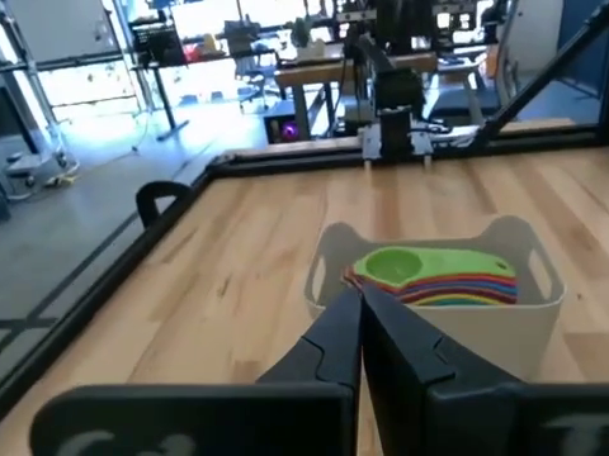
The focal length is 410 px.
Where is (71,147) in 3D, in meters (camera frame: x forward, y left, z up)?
(4.587, 2.554, 0.885)

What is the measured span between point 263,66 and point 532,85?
3.987 metres

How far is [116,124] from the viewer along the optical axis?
5037 mm

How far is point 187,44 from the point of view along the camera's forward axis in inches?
165.19

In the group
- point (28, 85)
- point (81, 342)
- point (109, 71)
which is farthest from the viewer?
point (109, 71)

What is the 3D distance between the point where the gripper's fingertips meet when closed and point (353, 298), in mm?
15

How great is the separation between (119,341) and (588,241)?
0.537m

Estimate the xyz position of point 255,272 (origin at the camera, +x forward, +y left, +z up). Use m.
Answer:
(0.517, 0.061, -0.056)

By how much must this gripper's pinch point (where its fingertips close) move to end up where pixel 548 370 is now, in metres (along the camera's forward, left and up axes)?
(0.210, -0.182, -0.094)

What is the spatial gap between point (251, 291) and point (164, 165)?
375.5 centimetres

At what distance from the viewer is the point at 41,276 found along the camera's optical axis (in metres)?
2.456

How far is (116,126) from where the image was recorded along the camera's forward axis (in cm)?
501.8

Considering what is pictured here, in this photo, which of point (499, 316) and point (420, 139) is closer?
point (499, 316)

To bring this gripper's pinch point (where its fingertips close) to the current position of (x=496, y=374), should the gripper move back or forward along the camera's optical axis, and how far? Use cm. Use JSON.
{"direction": "back", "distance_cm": 5.0}

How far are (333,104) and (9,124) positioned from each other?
3.179 metres

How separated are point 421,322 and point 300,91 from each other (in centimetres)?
212.1

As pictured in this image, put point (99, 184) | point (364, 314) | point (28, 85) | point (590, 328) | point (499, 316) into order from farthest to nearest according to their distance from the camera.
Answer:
point (28, 85) > point (99, 184) > point (590, 328) > point (499, 316) > point (364, 314)

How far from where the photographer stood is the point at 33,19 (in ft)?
14.753

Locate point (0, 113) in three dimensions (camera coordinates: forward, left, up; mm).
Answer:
(3937, 2852, 1078)

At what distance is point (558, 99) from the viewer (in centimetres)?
358.6

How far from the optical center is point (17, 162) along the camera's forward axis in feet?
12.783

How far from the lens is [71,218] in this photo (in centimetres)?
317.9

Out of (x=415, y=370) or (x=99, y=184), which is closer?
(x=415, y=370)

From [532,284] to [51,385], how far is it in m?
0.460

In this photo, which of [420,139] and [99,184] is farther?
[99,184]

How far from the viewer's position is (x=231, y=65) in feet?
14.753

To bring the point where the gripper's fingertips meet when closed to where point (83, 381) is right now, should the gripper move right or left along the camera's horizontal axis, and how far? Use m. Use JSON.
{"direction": "left", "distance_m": 0.227}
